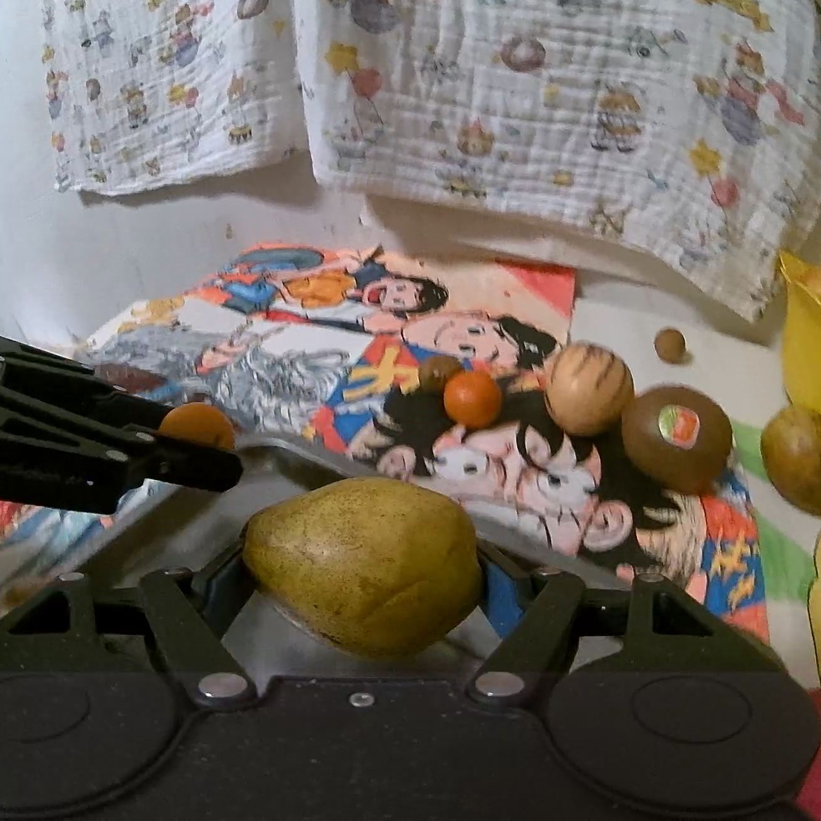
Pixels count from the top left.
Within the frame, could more equal-width items be lined up side by side to the right of the small brown round fruit at pixel (590, 386) than to its left?
Answer: No
Which of the pear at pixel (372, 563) or the small brown round fruit at pixel (590, 386) could the wrist camera touch with a shorter straight move?
Answer: The pear
Comparing closeness to the camera, which of these claims is accurate: the small brown round fruit at pixel (590, 386) is nearer or the pear is nearer?
Answer: The pear is nearer
If this photo were flipped top to bottom, would the small brown round fruit at pixel (590, 386) appear to the right or left of the pear?
Answer: Right
If the photo is trimmed a little at a time from the top, which of the pear or the orange at pixel (474, 397) gets cut off first?
Answer: The orange
